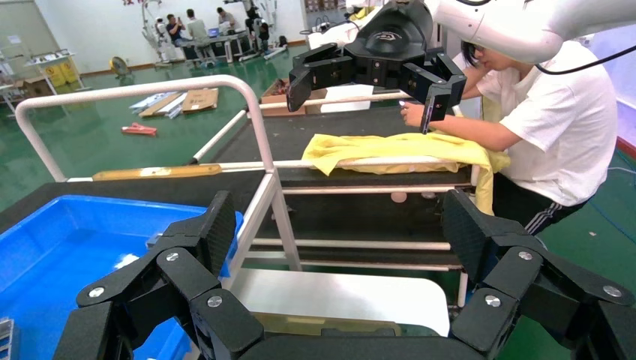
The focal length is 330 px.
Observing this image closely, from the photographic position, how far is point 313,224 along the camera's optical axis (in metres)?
1.53

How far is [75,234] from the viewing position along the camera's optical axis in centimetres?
61.0

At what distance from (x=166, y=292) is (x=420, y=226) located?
1.47 meters

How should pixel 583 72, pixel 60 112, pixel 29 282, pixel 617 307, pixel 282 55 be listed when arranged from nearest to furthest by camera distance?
pixel 617 307
pixel 29 282
pixel 583 72
pixel 60 112
pixel 282 55

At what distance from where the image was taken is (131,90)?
0.79 meters

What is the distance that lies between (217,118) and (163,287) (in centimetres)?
508.7

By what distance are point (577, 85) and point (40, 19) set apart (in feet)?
27.62

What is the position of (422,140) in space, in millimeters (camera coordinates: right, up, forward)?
(364, 153, 1145)

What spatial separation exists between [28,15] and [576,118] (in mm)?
8371

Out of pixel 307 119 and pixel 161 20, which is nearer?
pixel 307 119

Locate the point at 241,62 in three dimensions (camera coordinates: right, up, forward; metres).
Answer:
(-1.630, 2.550, 6.828)

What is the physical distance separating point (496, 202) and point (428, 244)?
0.33 meters

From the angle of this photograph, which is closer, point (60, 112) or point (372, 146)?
point (372, 146)

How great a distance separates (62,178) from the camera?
38.06 inches

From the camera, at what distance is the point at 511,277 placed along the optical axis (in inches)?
3.64

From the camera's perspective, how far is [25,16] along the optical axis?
232.24 inches

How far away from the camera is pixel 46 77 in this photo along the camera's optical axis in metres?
6.09

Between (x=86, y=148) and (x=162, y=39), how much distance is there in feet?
10.77

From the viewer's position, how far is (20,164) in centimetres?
404.2

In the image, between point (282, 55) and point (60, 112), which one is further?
point (282, 55)

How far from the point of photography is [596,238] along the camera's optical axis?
5.882 ft

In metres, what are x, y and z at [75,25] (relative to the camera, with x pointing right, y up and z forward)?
(-4.720, 3.085, 6.268)

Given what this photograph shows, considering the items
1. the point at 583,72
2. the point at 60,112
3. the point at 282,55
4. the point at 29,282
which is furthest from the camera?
the point at 282,55
